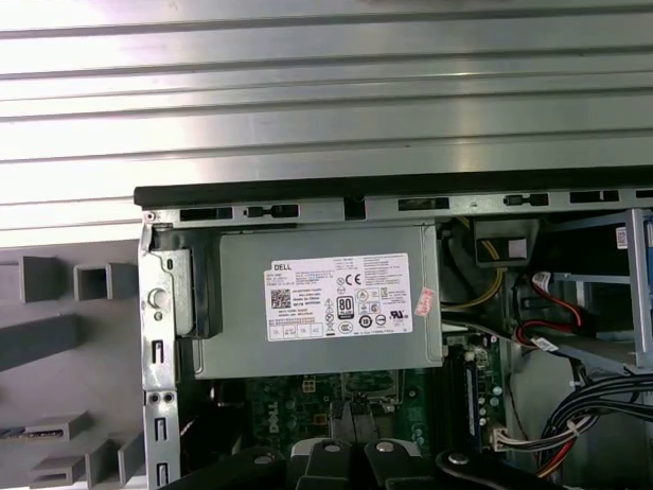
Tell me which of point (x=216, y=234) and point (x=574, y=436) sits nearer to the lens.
Point (x=216, y=234).
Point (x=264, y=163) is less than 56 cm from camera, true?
Yes.
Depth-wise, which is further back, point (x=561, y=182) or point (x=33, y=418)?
Point (x=33, y=418).
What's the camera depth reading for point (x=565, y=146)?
~39.3 cm.
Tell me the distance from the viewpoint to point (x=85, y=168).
~38.2 cm.
